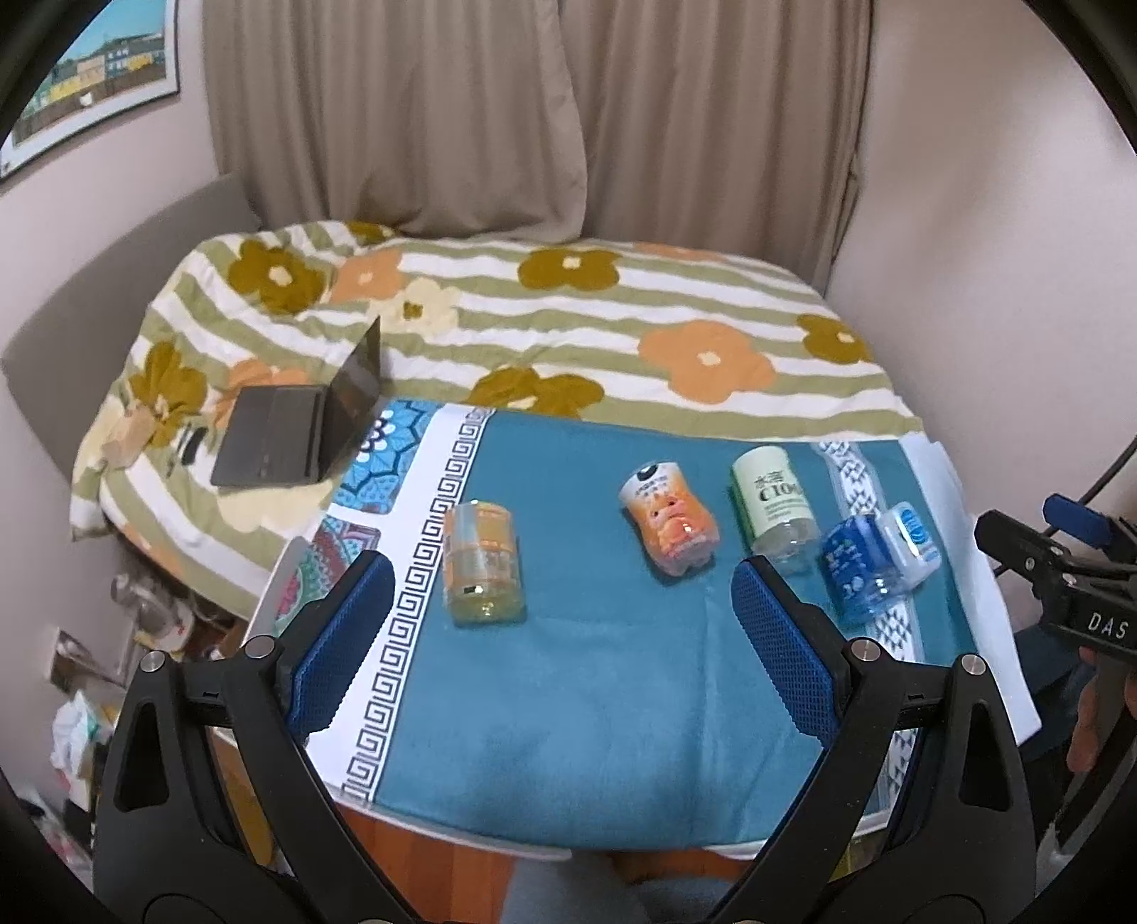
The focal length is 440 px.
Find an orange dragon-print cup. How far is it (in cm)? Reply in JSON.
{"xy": [676, 527], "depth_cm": 32.2}
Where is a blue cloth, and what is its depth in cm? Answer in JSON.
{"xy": [622, 720], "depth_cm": 26.8}
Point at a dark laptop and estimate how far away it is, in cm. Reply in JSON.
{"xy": [286, 434], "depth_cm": 69.6}
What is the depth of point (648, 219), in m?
1.317
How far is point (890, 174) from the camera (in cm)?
84.0
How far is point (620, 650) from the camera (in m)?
0.307
